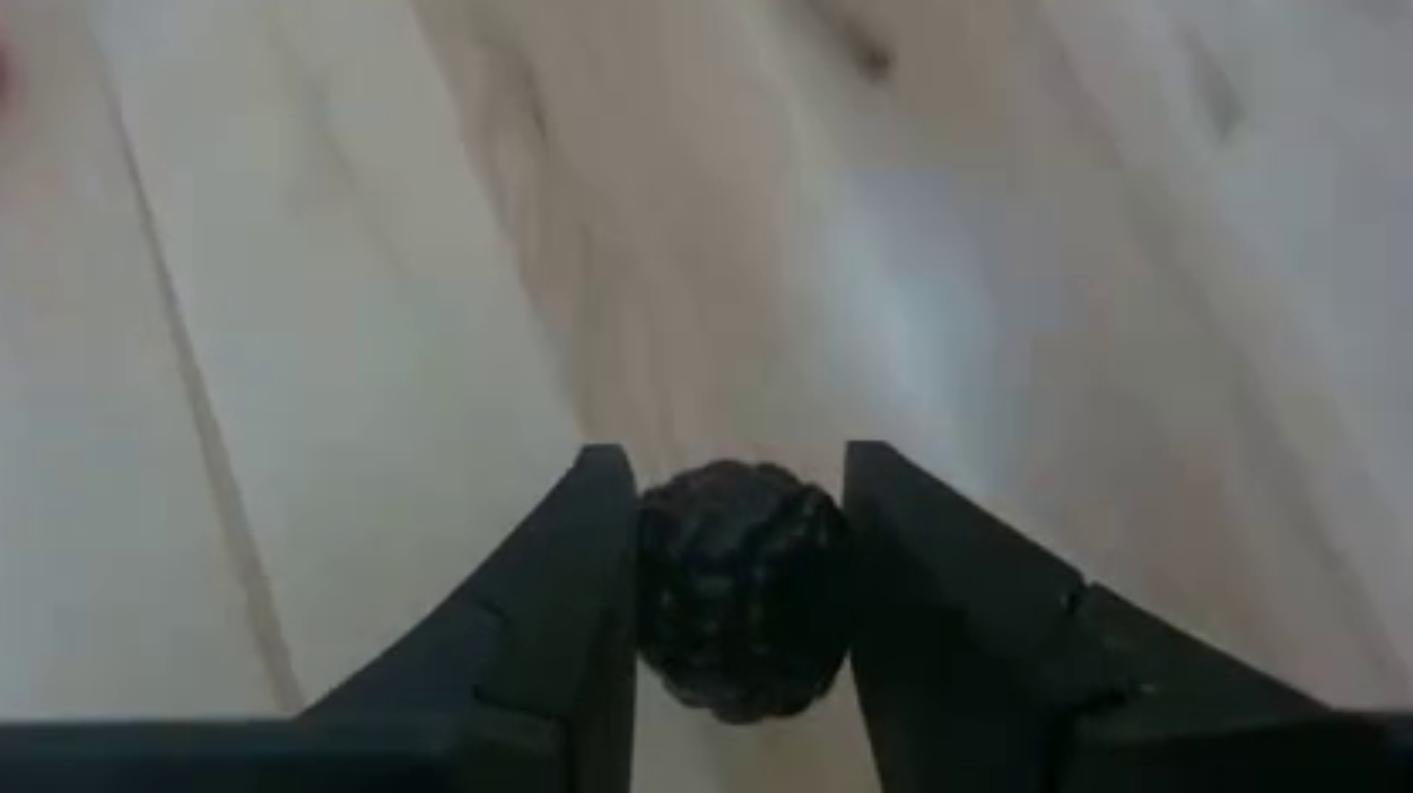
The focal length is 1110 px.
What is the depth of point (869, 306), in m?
0.141
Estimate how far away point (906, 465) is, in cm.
9.9
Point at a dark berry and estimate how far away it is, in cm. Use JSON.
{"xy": [743, 550], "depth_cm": 9.6}
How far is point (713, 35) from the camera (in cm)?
15.0
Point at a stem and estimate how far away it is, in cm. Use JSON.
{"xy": [848, 32], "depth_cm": 14.9}
